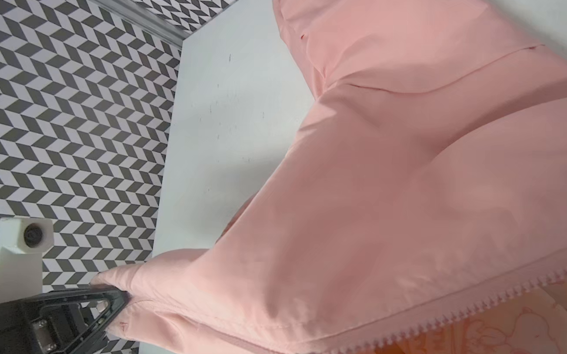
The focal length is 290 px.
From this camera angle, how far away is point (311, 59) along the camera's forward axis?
1.173 ft

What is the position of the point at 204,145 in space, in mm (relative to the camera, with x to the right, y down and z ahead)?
(-151, -55, 613)

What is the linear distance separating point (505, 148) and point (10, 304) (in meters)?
0.406

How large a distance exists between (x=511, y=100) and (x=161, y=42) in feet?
2.635

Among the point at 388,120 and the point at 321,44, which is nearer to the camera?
the point at 388,120

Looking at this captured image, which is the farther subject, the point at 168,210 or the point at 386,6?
the point at 168,210

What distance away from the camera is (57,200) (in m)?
0.655

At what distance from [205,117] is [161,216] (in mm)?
253

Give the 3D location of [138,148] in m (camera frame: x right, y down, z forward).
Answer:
(-0.341, -0.057, 0.759)

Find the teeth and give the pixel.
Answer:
(508, 293)

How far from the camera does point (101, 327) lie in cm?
28.9

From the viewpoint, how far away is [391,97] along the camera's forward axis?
0.257m

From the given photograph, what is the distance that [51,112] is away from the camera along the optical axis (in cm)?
65.6

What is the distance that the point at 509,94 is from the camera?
20.0 centimetres

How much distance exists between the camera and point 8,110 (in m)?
0.617

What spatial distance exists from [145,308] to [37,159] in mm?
520

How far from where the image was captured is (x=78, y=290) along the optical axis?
296 millimetres

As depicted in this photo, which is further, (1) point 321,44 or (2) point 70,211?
(2) point 70,211
